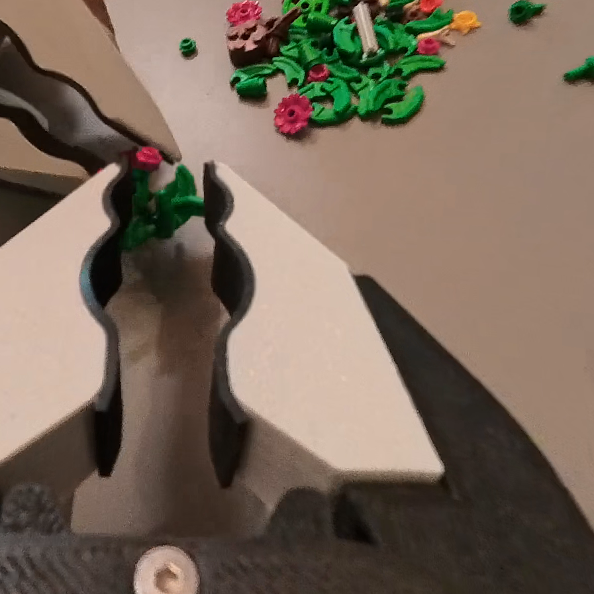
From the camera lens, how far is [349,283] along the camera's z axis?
0.097 m

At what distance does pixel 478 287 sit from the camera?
0.570ft

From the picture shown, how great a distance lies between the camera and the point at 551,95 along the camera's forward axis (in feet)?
0.637

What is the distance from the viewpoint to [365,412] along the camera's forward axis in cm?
7.7

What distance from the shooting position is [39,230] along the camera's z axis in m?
0.093
